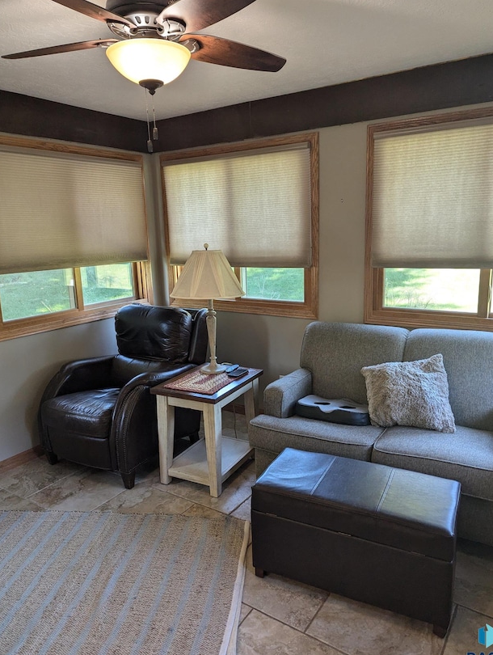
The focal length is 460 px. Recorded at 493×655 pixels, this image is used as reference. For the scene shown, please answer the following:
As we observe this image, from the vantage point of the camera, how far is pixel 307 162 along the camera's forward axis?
10.8ft

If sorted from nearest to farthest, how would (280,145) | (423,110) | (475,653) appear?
1. (475,653)
2. (423,110)
3. (280,145)

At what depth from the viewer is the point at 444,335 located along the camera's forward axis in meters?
2.79

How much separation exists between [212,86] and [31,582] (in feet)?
9.80

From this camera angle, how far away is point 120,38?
209cm

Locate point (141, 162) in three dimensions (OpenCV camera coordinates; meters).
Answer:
(-0.92, -1.44, 4.01)

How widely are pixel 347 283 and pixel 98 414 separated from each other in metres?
1.92

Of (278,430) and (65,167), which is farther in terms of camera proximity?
(65,167)

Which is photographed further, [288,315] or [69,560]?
[288,315]

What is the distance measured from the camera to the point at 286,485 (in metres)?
2.07

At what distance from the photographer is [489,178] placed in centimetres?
266

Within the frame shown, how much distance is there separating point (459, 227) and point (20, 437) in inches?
129

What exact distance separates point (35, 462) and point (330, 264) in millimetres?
2565

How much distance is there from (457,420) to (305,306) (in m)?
1.37

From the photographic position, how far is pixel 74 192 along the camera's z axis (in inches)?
137

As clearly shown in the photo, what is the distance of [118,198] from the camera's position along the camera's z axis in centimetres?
384

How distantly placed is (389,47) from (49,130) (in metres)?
2.32

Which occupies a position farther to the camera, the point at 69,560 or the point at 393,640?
the point at 69,560

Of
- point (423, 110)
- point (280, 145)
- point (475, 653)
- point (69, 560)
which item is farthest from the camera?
point (280, 145)

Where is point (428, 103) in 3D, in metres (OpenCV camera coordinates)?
(1.11, -1.36, 2.78)

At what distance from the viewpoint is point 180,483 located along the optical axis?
2.98 metres

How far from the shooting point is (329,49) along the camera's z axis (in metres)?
2.40

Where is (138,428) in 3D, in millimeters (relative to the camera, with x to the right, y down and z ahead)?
(-684, 644, 2924)
